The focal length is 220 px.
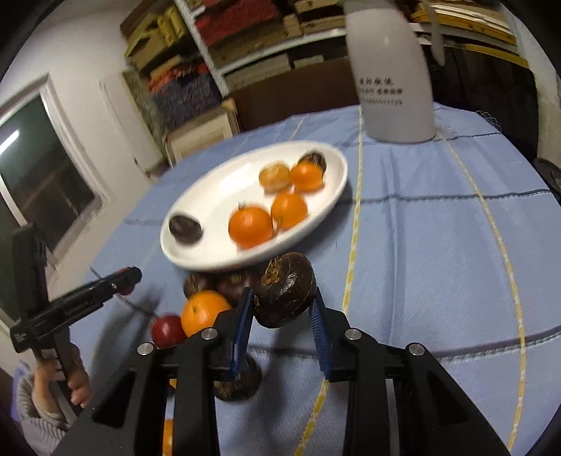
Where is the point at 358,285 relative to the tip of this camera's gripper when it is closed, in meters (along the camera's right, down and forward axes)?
(0.060, 0.000, 0.033)

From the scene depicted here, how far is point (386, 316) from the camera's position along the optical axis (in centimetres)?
13.5

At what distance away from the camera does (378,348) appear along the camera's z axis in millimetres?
66

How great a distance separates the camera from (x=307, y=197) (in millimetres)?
254

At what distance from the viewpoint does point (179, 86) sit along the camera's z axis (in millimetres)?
1093

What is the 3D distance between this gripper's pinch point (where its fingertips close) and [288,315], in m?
0.025

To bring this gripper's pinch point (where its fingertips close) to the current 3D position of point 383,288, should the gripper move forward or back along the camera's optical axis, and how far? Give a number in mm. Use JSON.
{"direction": "forward", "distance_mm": 22}

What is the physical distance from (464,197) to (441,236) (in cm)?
7.5

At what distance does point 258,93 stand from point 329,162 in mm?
1013

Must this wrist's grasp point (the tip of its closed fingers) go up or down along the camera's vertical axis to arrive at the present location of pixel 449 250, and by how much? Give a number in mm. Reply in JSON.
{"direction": "up", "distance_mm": 27}

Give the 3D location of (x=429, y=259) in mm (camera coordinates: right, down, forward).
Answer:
(123, 17, 150)

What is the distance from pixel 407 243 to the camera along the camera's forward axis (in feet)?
0.556

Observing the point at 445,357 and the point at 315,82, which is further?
the point at 315,82

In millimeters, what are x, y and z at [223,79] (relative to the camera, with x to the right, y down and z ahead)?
(-347, -940, 986)

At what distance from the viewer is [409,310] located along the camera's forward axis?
0.131 meters

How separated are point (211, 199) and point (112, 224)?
123.3 centimetres

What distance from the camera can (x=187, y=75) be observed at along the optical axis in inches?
44.14

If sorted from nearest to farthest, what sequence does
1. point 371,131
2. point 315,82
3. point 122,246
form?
point 371,131 → point 122,246 → point 315,82

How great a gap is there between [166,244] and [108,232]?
126.8 cm

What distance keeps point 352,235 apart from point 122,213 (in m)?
1.468

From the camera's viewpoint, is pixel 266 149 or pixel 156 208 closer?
pixel 266 149

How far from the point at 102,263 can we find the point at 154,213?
0.186m

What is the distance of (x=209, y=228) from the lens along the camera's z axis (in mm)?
280

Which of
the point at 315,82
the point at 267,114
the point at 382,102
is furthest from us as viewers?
the point at 267,114

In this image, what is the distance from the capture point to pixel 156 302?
230 millimetres

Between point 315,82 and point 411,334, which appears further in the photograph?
point 315,82

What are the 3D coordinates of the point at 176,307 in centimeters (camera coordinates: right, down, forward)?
(-11.7, 7.6, 21.2)
